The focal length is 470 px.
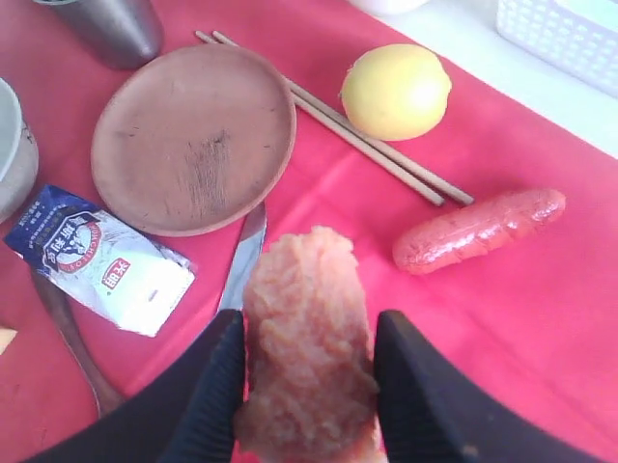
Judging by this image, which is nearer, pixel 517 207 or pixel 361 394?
pixel 361 394

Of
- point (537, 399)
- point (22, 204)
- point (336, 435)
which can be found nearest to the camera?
point (336, 435)

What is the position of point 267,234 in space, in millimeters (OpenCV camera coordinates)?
(-25, 14, 308)

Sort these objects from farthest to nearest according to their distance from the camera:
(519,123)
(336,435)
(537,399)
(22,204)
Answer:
(22,204) > (519,123) > (537,399) > (336,435)

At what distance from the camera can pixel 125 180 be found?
1.090 feet

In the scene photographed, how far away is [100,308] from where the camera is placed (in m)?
0.27

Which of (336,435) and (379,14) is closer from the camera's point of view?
(336,435)

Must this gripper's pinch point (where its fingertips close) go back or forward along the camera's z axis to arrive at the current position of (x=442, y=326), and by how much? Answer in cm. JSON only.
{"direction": "forward", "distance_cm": 14.7}

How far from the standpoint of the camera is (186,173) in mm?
329

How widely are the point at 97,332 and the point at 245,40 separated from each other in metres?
0.23

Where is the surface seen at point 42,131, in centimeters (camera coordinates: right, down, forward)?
(-20.7, -6.4, 37.7)

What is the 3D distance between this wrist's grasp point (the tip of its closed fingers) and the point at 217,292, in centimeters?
18.9

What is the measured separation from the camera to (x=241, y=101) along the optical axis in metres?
0.34

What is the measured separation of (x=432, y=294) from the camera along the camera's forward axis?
0.899ft

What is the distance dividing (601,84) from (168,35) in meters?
0.32

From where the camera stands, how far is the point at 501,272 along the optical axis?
272 mm

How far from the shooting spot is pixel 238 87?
34.7 centimetres

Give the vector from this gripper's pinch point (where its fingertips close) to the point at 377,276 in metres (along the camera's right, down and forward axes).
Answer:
(0.040, 0.004, 0.162)

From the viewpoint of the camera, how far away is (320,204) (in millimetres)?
308

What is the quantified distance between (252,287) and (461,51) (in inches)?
11.23

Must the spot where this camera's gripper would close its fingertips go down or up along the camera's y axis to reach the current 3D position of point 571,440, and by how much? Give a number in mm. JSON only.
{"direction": "down", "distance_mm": 79}

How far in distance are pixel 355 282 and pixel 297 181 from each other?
0.680 ft

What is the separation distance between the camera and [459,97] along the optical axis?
0.31m

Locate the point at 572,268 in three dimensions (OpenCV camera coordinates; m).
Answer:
(0.146, 0.031, 0.265)

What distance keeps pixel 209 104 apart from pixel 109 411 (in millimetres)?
211

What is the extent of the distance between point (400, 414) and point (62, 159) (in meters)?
0.34

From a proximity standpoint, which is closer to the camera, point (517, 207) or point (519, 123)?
point (517, 207)
